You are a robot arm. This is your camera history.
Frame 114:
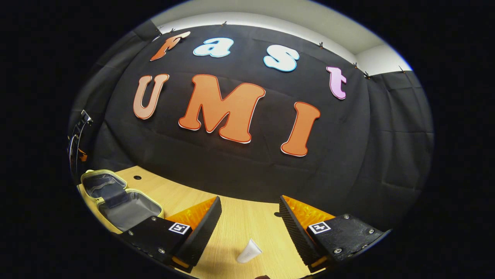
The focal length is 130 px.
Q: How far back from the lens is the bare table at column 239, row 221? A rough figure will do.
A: 46 cm
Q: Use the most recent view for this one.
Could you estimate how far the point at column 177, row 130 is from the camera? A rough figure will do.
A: 54 cm
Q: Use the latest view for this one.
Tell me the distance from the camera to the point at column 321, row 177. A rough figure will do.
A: 64 cm
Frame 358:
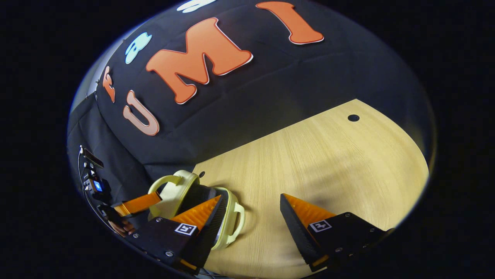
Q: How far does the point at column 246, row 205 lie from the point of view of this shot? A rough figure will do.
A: 37 cm
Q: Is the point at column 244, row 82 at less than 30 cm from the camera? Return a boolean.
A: false
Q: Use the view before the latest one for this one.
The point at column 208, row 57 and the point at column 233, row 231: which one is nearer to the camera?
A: the point at column 233, row 231
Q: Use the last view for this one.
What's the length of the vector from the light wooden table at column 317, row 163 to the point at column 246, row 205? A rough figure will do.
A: 29 cm
